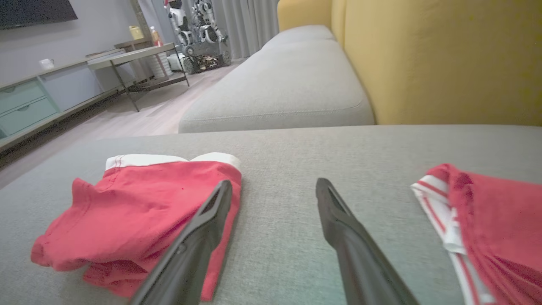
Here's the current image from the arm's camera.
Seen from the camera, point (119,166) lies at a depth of 0.23 m.
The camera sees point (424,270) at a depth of 0.14 m.
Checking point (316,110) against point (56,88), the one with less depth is point (316,110).
